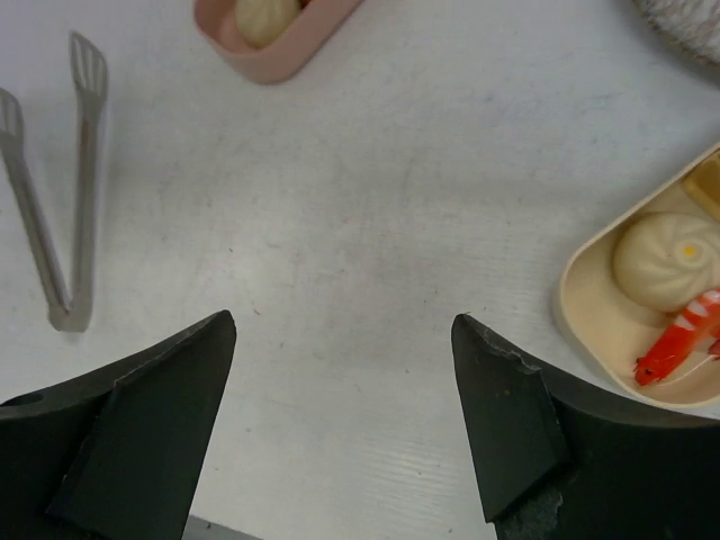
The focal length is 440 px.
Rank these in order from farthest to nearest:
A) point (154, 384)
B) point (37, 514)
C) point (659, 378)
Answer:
point (659, 378), point (154, 384), point (37, 514)

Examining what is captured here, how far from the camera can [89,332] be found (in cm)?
37.5

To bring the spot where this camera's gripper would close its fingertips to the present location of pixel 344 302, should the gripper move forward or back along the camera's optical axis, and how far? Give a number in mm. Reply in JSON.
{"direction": "forward", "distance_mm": 175}

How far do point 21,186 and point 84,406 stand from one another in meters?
0.47

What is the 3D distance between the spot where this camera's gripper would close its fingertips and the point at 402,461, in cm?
18.2

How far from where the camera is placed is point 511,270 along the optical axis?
0.30 meters

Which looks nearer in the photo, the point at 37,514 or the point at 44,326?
the point at 37,514

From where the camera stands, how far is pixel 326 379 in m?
0.32

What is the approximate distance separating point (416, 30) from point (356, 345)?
25.6 centimetres

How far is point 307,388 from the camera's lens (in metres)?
0.32

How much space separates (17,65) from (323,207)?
1.296 feet

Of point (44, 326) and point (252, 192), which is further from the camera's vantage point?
point (44, 326)

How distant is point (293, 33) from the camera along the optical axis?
33.5 cm

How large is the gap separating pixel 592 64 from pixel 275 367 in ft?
1.04

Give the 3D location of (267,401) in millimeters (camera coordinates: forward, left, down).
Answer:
(324, 69, 92)

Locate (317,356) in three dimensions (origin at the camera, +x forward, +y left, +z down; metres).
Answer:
(0.321, 0.031, 0.058)

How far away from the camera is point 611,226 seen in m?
0.25

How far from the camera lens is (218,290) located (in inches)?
13.86

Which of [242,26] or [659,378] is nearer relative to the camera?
[659,378]

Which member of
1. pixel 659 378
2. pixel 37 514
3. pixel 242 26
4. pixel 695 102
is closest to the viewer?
pixel 37 514

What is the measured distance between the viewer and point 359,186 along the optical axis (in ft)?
1.11

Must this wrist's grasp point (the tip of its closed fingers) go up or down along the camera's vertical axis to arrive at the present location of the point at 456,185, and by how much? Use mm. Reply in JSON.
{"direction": "up", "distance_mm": 83}

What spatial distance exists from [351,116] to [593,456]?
0.33 m

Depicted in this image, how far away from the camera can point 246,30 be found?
35.9 centimetres

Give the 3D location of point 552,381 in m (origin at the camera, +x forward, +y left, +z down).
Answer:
(0.089, -0.039, 0.021)

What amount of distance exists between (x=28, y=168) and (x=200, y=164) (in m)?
0.20

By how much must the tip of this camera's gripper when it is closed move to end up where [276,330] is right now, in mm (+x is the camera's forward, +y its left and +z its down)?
(184, 57, 24)
